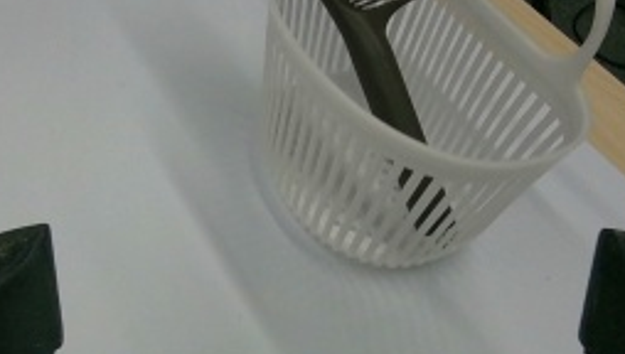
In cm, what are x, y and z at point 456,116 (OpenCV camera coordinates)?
(7.0, -2.9, 27.0)

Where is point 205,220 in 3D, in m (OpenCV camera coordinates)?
(-0.052, 0.021, 0.256)

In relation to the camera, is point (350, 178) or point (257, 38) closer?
point (350, 178)

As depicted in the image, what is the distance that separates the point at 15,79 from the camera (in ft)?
0.944

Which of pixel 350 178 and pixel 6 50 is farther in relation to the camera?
pixel 6 50

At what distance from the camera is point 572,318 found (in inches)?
10.20

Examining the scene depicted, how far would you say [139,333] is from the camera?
218 mm

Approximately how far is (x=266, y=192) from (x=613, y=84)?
282mm

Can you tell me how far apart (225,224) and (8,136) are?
0.122 m

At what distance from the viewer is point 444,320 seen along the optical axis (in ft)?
0.808

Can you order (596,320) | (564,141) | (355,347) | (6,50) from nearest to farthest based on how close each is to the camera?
1. (596,320)
2. (564,141)
3. (355,347)
4. (6,50)

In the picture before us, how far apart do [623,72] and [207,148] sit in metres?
1.458

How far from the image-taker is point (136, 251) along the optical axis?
0.240 meters

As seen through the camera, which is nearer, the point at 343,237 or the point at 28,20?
the point at 343,237

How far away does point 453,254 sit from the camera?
26.8 centimetres

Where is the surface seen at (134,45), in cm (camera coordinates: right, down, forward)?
(-10.7, -7.9, 31.8)

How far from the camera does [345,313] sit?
0.240 m

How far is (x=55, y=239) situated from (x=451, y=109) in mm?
199

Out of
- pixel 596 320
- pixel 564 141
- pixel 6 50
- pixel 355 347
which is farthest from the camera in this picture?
pixel 6 50

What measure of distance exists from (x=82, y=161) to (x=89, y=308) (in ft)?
0.265

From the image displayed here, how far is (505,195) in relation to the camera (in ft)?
0.680

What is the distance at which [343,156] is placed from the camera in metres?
0.204

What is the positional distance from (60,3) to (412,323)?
0.281 m
